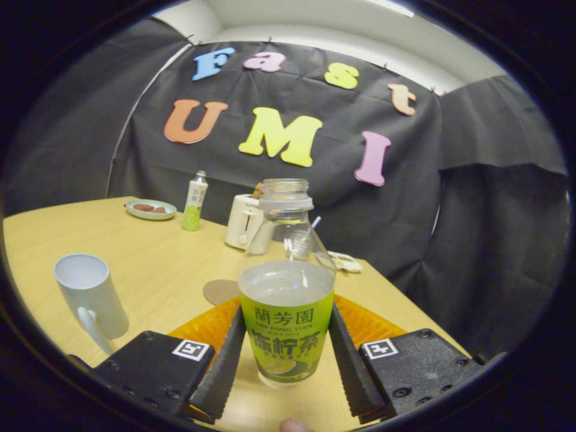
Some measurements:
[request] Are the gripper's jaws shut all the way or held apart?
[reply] Held apart, around a bottle
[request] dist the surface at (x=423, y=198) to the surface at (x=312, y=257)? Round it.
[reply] My estimate is 37 inches.
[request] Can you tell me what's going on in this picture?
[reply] A gripper holds an open bottle with a green label over a wooden table with a mug, a plate and another bottle, in front of a black backdrop with colourful letters reading "Fast UMI".
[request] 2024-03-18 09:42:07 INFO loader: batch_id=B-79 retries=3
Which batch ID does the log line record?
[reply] The log line records batch ID B-79.
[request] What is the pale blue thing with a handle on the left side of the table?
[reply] A mug
